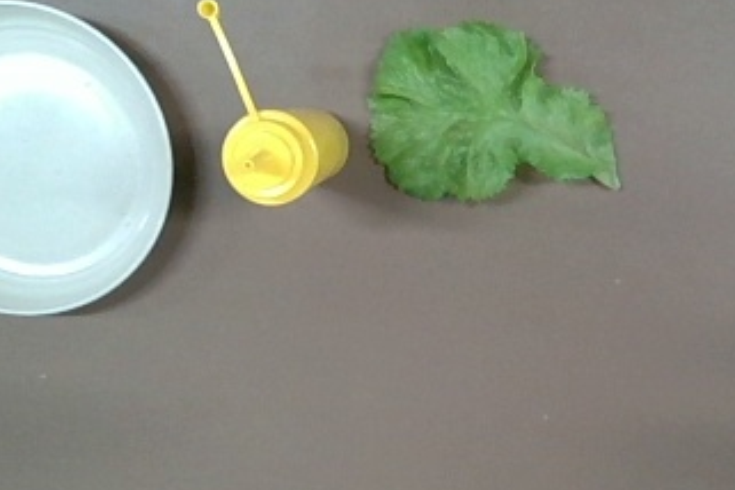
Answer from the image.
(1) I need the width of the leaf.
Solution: 0.143 m
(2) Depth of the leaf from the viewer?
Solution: 0.567 m
